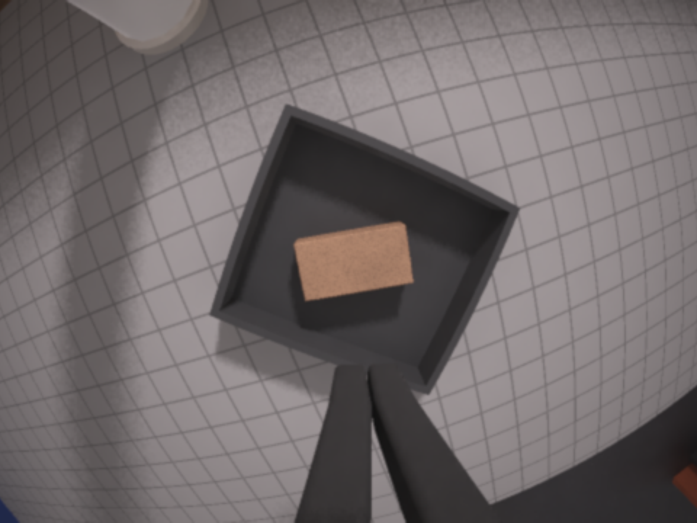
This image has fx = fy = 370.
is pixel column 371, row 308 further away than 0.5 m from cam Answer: Nope
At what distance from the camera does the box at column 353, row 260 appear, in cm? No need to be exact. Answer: Approximately 27 cm
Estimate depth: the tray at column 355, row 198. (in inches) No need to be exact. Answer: Approximately 11 in
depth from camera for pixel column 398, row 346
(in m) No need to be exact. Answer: Approximately 0.32 m
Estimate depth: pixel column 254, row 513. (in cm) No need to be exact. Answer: Approximately 36 cm
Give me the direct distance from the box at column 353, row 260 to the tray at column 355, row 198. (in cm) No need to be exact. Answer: Approximately 5 cm
